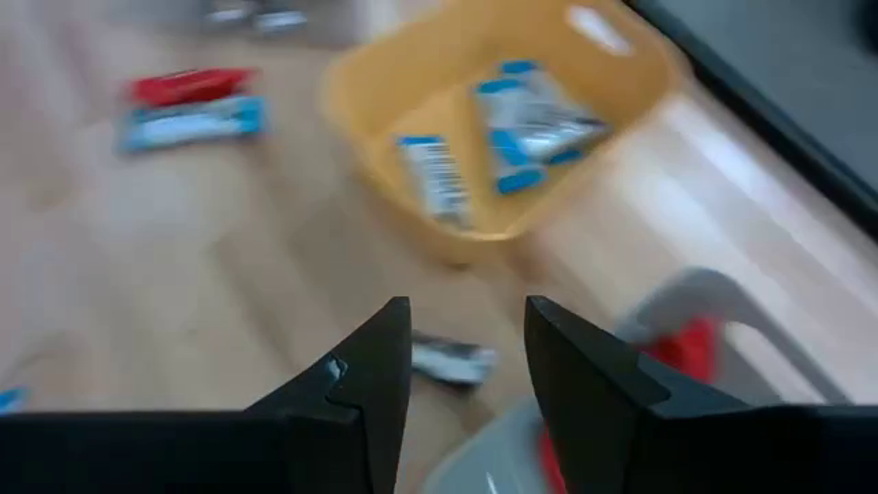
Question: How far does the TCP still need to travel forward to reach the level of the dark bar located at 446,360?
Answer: Around 12.4 cm forward.

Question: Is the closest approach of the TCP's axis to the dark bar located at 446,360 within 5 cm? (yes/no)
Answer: No.

